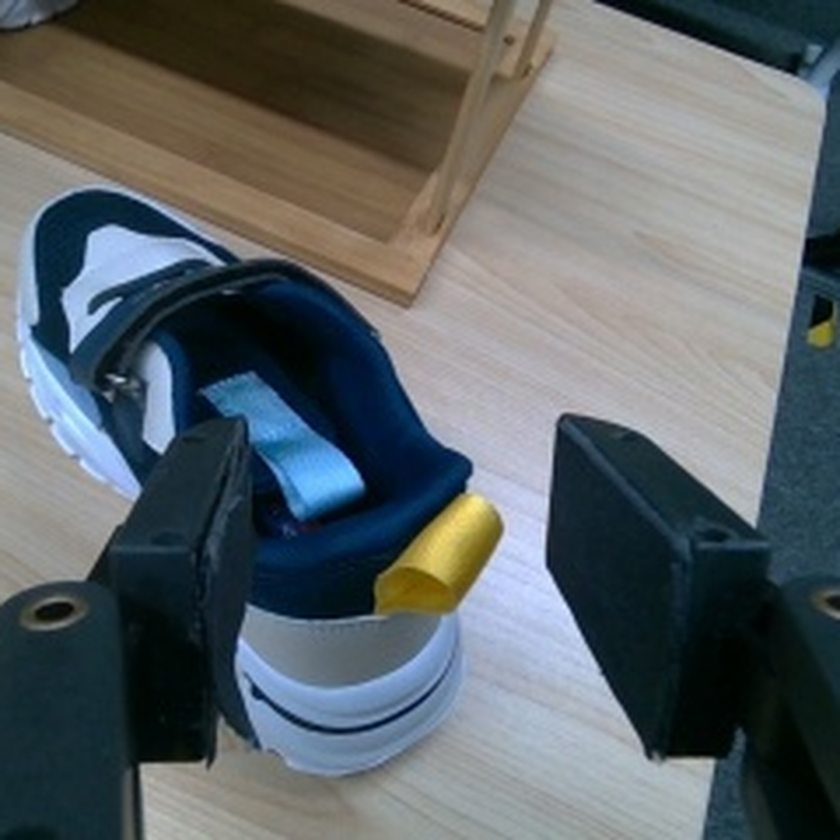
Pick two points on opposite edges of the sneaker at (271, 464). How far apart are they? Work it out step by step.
Physical span ≈ 21.3 cm
Edges: (101, 189), (432, 725)
Apparent span = √((432 - 101)² + (725 - 189)²) = 630 px
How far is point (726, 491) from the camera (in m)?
0.299
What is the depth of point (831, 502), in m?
1.047
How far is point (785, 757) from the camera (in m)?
0.067
